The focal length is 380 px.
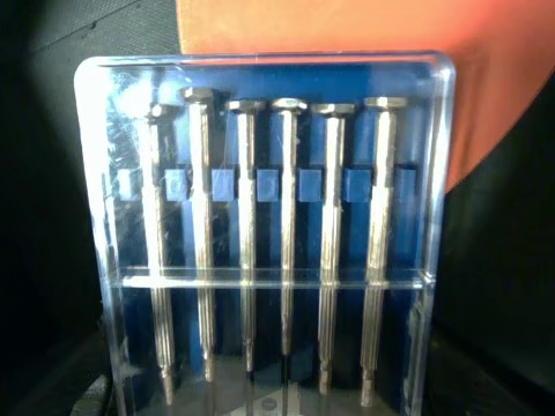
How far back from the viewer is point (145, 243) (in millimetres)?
80

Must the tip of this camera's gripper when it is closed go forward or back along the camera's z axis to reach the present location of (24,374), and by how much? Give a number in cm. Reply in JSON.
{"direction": "back", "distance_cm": 3.2}

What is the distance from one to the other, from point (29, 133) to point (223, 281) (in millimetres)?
78

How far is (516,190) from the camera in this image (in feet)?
0.36

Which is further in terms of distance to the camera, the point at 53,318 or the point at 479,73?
the point at 53,318

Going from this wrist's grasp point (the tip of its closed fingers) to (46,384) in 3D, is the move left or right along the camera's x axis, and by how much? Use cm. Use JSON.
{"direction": "left", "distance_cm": 3.5}

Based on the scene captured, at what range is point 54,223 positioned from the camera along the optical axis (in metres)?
0.12

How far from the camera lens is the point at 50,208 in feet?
0.37

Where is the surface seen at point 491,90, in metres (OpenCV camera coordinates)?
(0.051, -0.028, 0.091)

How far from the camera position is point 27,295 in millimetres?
119

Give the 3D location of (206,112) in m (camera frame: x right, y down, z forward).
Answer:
(-0.015, -0.019, 0.076)

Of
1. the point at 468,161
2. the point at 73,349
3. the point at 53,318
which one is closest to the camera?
the point at 73,349

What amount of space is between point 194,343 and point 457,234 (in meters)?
0.08

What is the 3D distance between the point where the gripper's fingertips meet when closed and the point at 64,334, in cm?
7.4

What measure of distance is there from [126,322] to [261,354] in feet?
0.10

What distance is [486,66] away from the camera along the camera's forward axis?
89 millimetres

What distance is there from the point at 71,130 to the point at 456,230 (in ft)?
0.39

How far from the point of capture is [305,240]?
82 millimetres

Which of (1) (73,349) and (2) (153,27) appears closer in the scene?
(1) (73,349)

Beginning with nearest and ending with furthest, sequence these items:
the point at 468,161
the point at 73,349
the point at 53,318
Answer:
the point at 73,349 < the point at 468,161 < the point at 53,318

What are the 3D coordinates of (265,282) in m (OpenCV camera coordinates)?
(-0.003, 0.016, 0.083)

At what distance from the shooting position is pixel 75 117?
0.11 meters

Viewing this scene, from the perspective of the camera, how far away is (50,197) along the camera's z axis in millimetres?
113

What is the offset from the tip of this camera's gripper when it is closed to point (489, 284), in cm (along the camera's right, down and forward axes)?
(6.8, -1.1, 2.1)

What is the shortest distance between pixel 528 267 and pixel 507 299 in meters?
0.01

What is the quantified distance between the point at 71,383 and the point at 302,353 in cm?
4.8

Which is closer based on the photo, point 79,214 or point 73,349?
point 73,349
